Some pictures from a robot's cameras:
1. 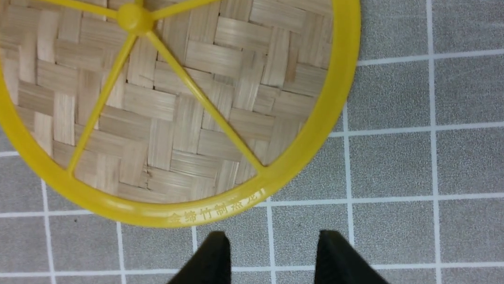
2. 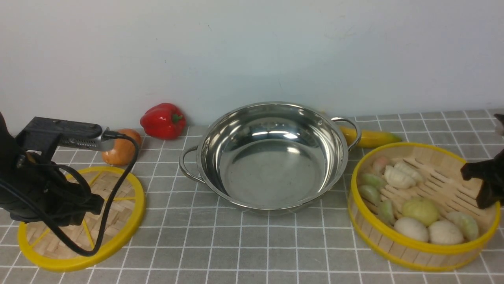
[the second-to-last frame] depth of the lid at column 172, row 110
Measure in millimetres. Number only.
226
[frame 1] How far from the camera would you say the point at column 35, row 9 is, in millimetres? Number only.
241
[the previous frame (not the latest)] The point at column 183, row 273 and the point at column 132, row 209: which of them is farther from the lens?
point at column 132, row 209
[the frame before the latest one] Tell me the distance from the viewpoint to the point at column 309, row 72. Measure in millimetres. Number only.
223
